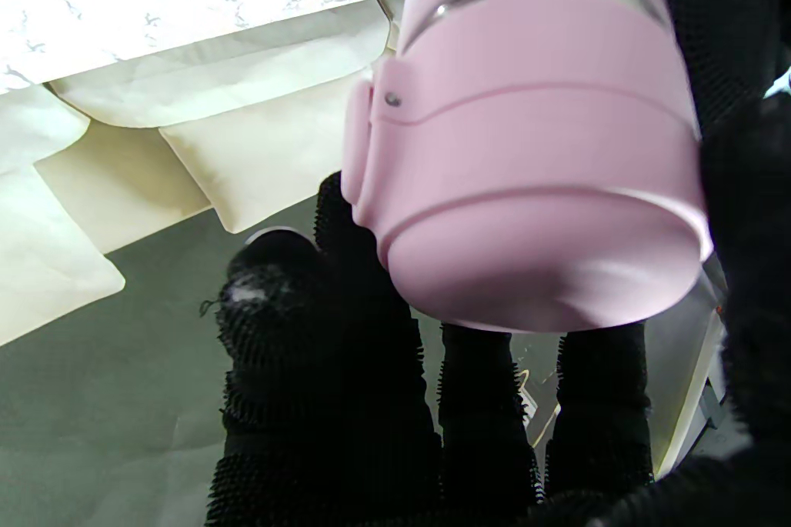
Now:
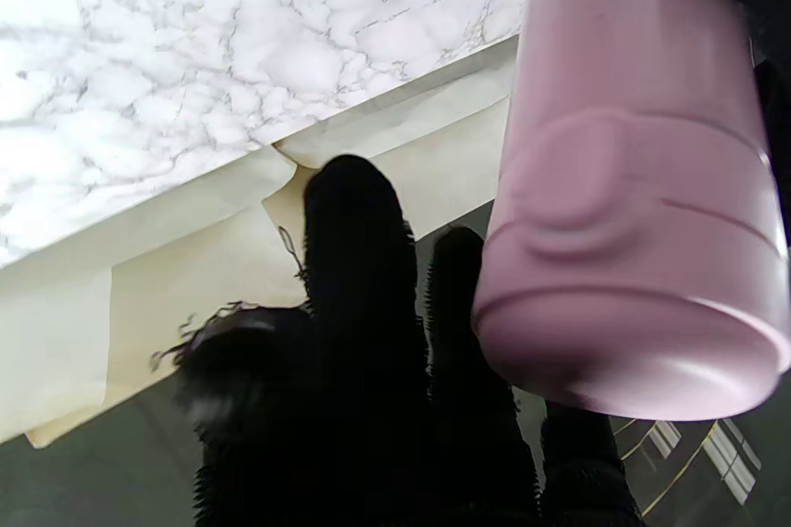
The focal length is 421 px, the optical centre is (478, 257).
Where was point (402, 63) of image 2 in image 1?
[236, 2]
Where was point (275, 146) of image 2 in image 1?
[52, 90]
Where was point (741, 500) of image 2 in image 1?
hidden
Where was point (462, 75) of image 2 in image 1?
[313, 36]
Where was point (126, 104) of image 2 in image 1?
out of view
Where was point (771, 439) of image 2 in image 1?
hidden
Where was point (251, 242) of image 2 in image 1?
[18, 217]
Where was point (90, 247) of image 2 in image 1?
out of view
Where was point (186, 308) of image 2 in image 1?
out of view
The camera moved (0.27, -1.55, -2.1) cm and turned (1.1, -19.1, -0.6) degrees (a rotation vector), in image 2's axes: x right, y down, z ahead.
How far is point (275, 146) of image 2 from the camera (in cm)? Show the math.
Match in image 1: (52, 90)
Lens distortion: too large to triangulate
Estimated depth ≈ 58.1 cm
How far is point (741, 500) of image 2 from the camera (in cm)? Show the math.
Match in image 1: hidden, so can't triangulate
Estimated depth ≈ 72.0 cm
